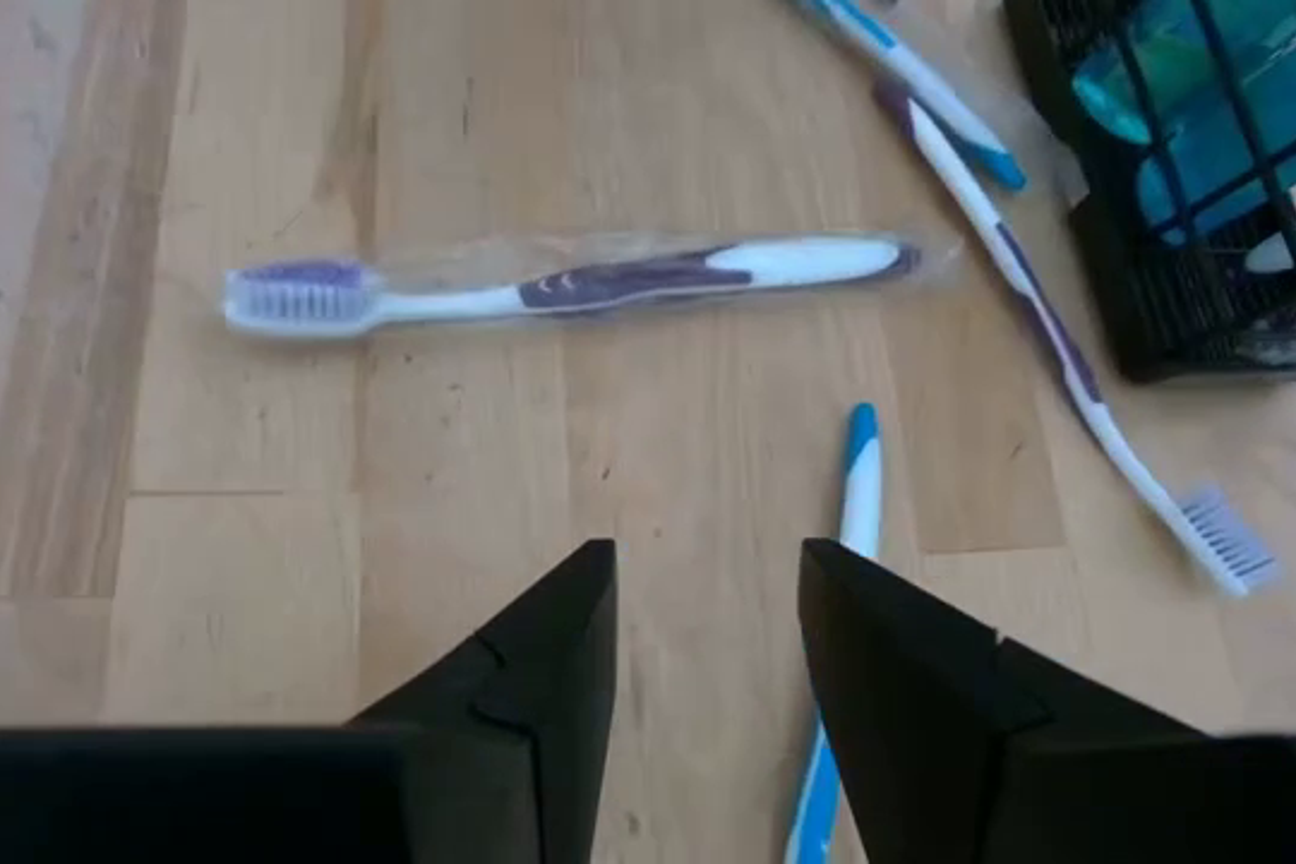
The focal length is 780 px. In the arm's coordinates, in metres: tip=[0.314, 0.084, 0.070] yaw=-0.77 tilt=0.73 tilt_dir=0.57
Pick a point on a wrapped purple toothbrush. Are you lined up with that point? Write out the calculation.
Wrapped purple toothbrush: at (584, 277)
Spot straight below the gripper: (614, 626)
Error right in the picture: about -0.010 m
Error up in the picture: about 0.086 m
Picture right, in the arm's axes = (cos(yaw), sin(yaw)) = (cos(-0.77), sin(-0.77)) = (0.718, -0.696)
Picture up, in the arm's axes = (-sin(yaw), cos(yaw)) = (0.696, 0.718)
Move = error right * picture right + error up * picture up = -0.010 * (0.718, -0.696) + 0.086 * (0.696, 0.718) = (0.053, 0.069) m
Goal = tip + move = (0.314, 0.084) + (0.053, 0.069) = (0.367, 0.153) m
Distance to move = sqrt(0.053^2 + 0.069^2) = 0.087 m
Lined up (within 0.02 m)? 0.087 >= 0.02, so no
